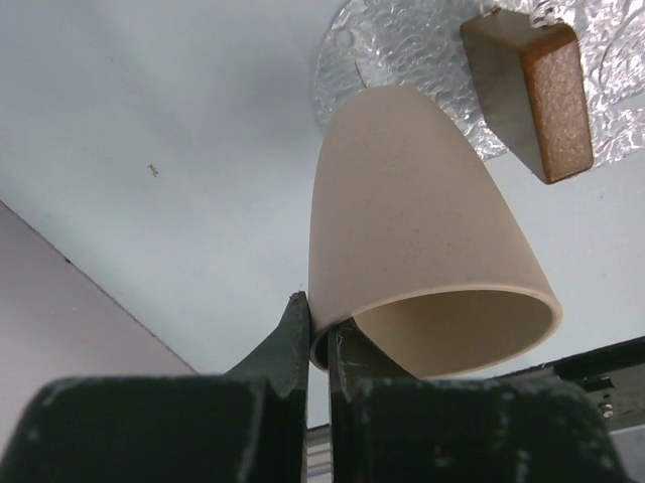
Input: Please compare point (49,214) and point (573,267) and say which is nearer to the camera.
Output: Point (49,214)
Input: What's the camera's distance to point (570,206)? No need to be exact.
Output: 27 centimeters
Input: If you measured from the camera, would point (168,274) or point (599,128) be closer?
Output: Point (599,128)
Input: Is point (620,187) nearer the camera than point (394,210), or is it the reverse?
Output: Point (394,210)
